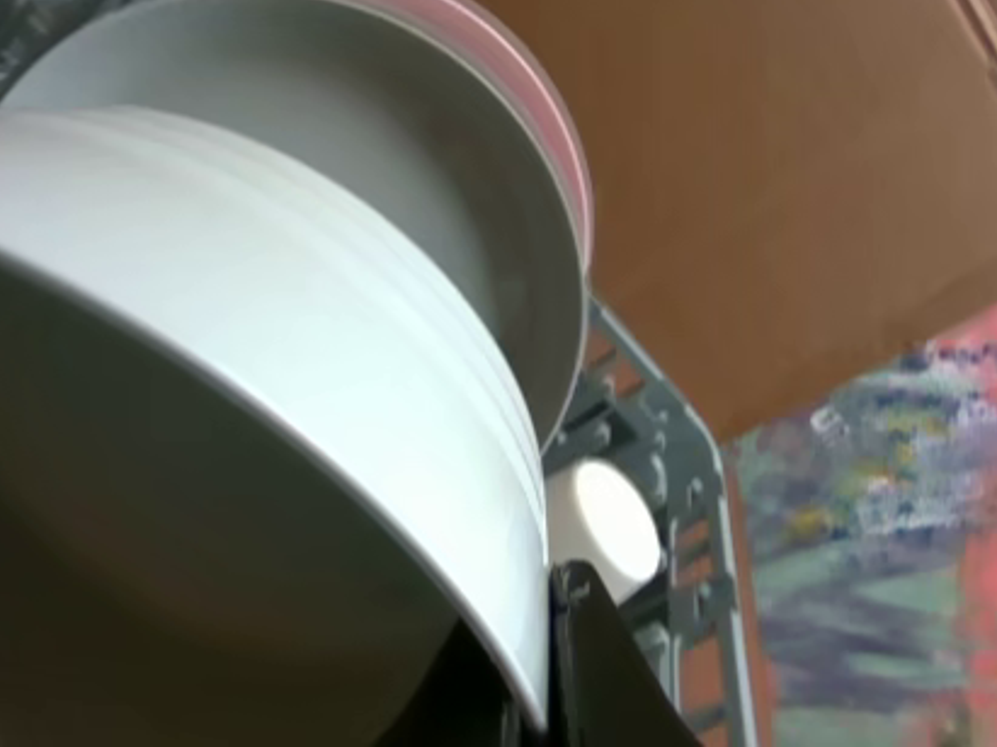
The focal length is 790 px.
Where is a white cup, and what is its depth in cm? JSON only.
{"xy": [600, 515], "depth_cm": 33.3}
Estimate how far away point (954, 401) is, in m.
0.854
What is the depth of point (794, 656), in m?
1.027
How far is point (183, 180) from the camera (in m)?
0.076
